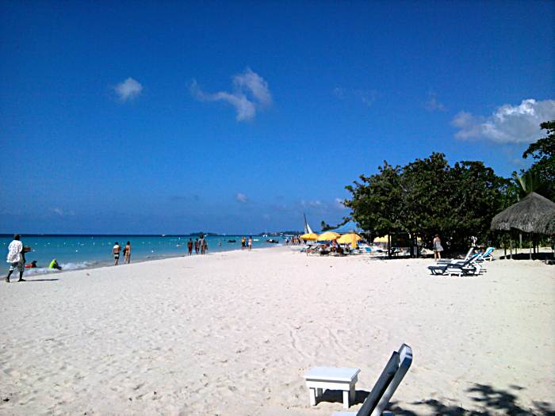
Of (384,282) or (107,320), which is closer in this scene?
(107,320)

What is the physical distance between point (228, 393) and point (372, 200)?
20710 millimetres

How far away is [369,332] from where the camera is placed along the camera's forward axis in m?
6.59

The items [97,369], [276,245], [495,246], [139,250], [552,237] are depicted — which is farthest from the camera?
[276,245]

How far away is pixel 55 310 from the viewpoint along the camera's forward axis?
9.11 m

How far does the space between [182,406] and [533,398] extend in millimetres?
3342

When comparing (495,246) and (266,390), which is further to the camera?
(495,246)

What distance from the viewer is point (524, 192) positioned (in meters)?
24.3

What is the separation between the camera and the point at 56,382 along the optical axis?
15.4 feet

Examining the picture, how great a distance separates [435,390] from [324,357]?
1527 millimetres

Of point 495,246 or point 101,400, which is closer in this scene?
point 101,400

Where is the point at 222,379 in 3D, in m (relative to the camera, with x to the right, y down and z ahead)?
(-0.62, 1.93, 4.70)

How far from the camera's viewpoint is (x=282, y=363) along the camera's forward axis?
5211 millimetres

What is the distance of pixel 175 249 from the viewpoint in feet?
202

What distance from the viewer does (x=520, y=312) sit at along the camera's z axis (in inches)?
309

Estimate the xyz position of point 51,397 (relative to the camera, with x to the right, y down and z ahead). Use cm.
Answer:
(-231, 193, 427)

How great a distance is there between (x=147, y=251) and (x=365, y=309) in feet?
161

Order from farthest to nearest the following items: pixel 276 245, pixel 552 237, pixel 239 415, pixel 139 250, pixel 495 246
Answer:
pixel 276 245
pixel 139 250
pixel 495 246
pixel 552 237
pixel 239 415

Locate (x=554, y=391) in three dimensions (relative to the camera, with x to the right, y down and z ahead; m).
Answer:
(2.75, 1.82, 4.15)

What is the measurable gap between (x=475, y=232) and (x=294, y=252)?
67.1ft

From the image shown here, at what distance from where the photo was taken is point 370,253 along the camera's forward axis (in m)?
33.2

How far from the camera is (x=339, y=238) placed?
35469 mm

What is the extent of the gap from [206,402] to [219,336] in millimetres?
2481
